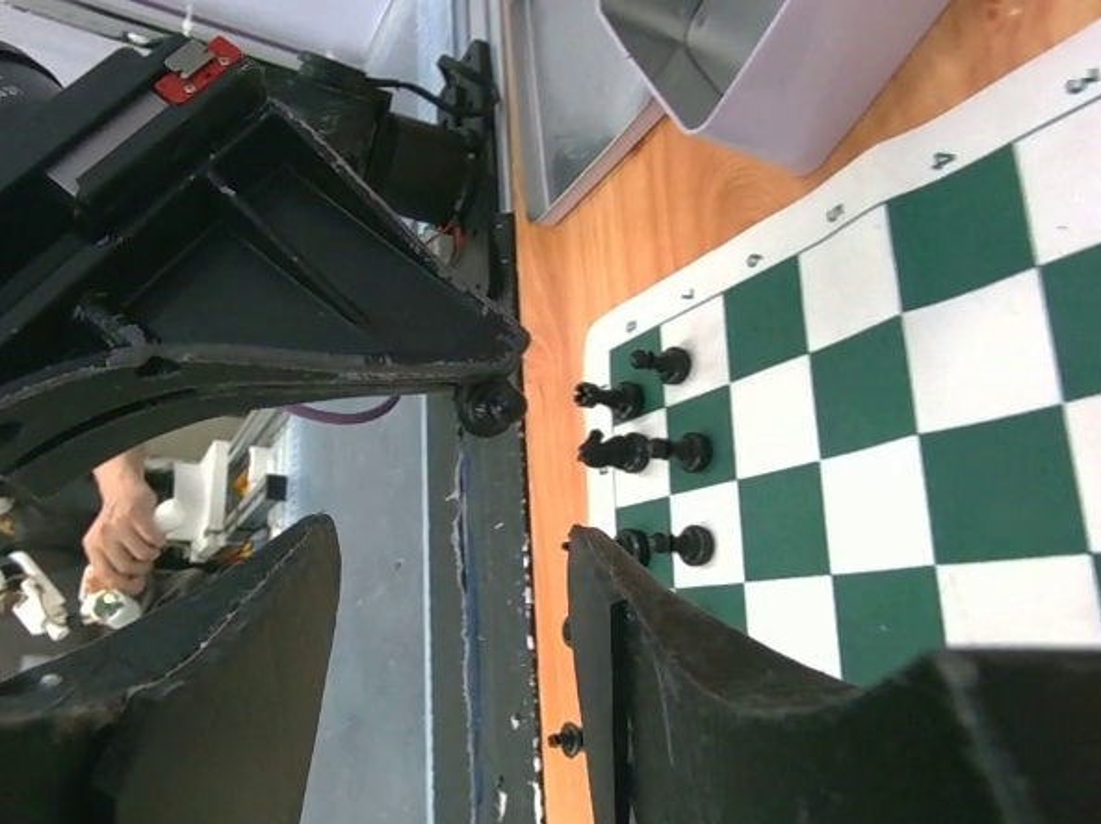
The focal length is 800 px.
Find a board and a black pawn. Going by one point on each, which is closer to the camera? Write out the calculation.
Board: at (979, 334), depth ≈ 21.7 cm
Black pawn: at (667, 362), depth ≈ 32.4 cm
Depths: 21.7 < 32.4
Closer: board
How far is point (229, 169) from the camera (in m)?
0.18
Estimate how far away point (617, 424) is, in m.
0.36
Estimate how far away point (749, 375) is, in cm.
29.1
